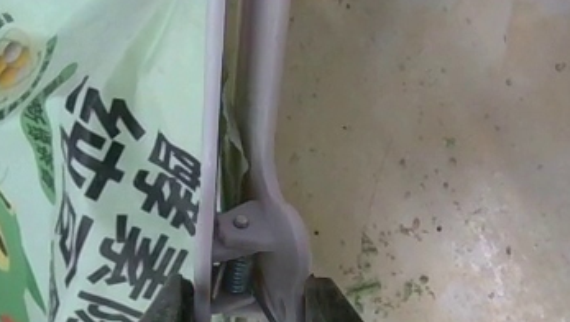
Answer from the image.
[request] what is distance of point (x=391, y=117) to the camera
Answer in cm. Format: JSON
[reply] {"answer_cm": 19.6}
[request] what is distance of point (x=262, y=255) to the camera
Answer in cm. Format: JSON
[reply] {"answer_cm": 15.1}
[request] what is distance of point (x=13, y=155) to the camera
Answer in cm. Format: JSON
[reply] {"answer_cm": 23.6}
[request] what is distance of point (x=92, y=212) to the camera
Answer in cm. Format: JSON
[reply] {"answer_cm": 19.9}
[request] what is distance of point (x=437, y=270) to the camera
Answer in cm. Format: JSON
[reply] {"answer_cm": 19.6}
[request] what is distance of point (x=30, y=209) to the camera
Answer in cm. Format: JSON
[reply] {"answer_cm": 23.9}
